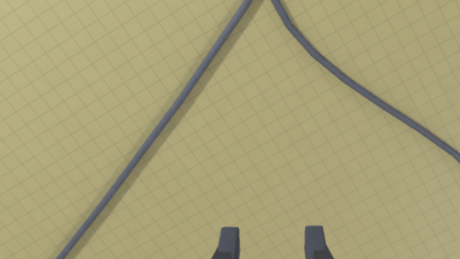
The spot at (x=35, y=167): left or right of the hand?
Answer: Left.
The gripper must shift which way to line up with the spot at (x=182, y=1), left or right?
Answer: Left.
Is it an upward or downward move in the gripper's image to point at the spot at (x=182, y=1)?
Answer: Up.
